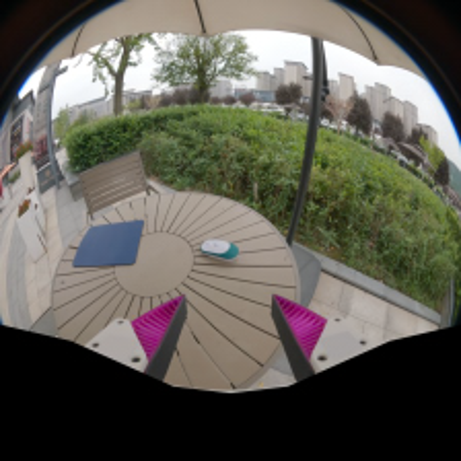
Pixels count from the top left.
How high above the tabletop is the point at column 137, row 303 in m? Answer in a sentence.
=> It's 0.000 meters up.
